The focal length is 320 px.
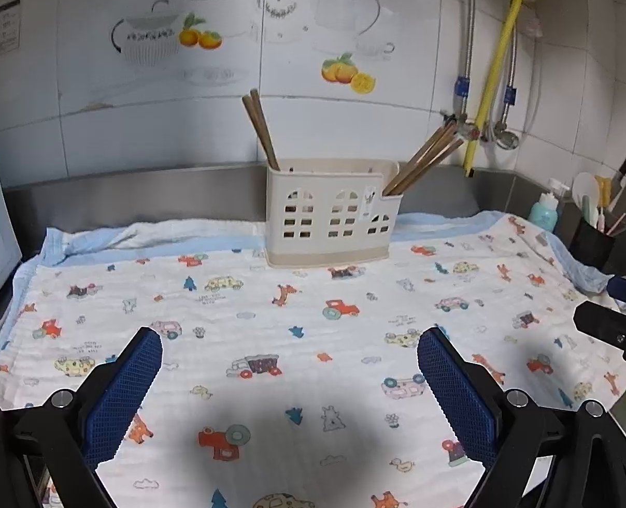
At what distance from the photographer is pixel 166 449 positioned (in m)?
0.210

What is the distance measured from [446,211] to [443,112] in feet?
0.704

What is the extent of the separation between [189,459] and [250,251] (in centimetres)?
32.2

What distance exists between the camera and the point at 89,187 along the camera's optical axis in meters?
0.405

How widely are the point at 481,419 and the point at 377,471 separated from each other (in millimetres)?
205

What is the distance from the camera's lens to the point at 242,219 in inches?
20.45

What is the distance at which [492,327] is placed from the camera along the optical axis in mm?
377

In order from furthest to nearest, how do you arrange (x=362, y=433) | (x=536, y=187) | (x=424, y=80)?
(x=536, y=187) → (x=424, y=80) → (x=362, y=433)

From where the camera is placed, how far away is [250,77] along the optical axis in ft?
1.402

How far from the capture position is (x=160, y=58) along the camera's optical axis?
36.6cm

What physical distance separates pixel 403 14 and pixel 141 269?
603 millimetres

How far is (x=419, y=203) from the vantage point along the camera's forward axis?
2.048ft

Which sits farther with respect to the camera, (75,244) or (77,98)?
(75,244)

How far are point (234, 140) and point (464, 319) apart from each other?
43.2cm

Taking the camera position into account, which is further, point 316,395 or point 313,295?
point 313,295

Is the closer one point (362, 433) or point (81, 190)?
point (362, 433)

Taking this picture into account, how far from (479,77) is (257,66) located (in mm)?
459

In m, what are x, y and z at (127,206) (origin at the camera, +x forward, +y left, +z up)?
(0.444, 0.295, 0.073)

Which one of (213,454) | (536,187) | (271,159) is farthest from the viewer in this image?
(536,187)

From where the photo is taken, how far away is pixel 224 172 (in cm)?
47.0

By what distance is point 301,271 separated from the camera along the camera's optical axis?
0.448m

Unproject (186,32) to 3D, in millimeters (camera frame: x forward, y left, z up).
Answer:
(357, 179, 323)

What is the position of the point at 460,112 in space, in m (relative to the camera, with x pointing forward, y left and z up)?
(0.533, -0.293, 0.271)
